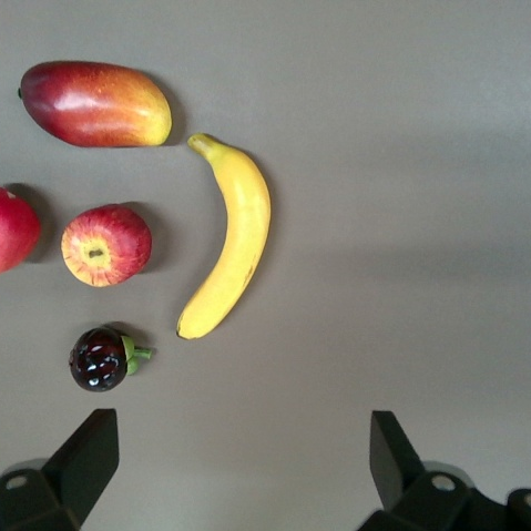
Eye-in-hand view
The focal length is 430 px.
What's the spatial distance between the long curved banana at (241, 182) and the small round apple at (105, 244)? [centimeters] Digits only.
12.4
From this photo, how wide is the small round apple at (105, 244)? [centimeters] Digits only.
7.5
